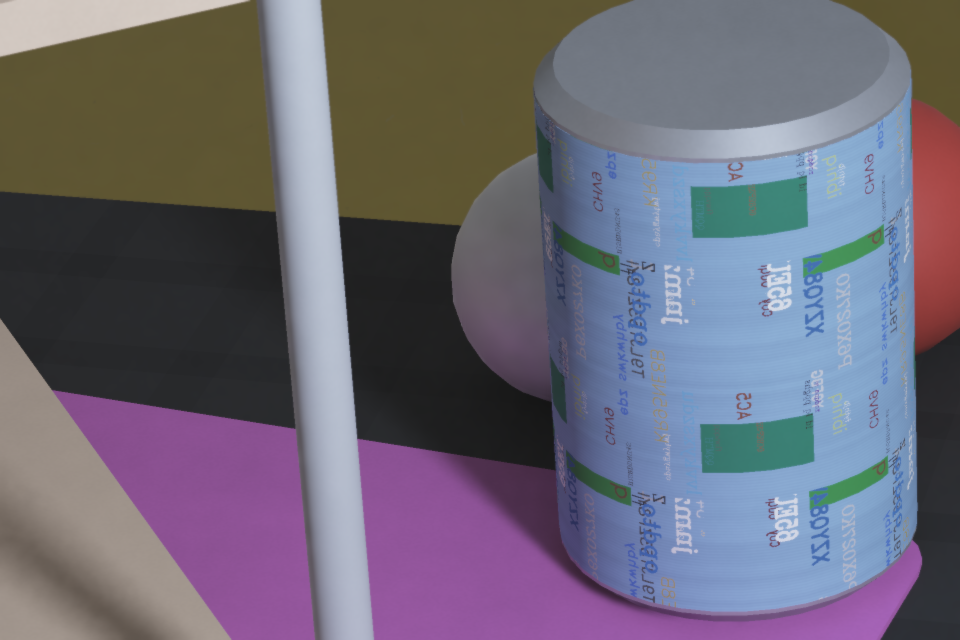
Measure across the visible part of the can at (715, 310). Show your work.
Actual size ~ 7.3 cm
Endpoints: (547, 313), (913, 307)
Apparent size = sqrt((913 - 547)**2 + (313 - 307)**2) = 366 px
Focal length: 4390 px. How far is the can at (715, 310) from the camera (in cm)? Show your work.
Depth = focal length * actual size / apparent size = 4390 * 7.3 / 366 = 87.6 cm
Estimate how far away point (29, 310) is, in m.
1.023
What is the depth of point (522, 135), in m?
2.557
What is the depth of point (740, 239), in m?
0.838
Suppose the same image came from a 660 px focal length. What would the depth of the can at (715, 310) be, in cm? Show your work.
Depth = focal length * actual size / apparent size = 660 * 7.3 / 366 = 13.2 cm
